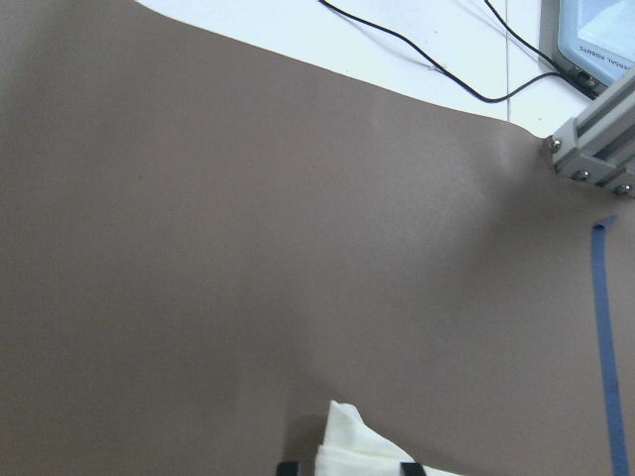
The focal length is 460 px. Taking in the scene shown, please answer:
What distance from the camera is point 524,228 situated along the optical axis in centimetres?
28.9

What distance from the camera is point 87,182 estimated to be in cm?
23.6

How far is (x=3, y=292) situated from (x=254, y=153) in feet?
0.46

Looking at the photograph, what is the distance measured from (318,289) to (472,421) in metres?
0.10

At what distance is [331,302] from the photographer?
23.9cm

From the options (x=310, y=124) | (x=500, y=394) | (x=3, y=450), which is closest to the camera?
(x=3, y=450)

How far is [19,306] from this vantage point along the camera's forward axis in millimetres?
204

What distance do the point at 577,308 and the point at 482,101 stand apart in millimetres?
276

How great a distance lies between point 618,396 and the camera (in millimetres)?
255

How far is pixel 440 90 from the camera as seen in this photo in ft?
1.54

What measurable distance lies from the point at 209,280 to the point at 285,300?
39mm

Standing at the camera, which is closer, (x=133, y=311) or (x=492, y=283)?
(x=133, y=311)

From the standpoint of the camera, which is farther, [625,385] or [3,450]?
[625,385]

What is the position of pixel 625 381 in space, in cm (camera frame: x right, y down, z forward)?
(17.4, 8.0, 26.0)

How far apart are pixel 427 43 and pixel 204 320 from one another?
0.41 metres

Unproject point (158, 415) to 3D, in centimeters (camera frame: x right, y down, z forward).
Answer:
(-6.9, 7.5, 19.9)

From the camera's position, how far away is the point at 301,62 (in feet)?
1.00

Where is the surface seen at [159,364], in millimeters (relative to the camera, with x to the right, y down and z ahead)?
(-71, 56, 208)

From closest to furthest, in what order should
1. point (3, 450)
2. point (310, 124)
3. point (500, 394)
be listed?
point (3, 450), point (500, 394), point (310, 124)

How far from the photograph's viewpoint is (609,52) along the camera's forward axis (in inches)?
20.24

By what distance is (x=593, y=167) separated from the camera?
29.6cm

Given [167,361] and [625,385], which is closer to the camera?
[167,361]

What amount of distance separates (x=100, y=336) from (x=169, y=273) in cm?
4.1
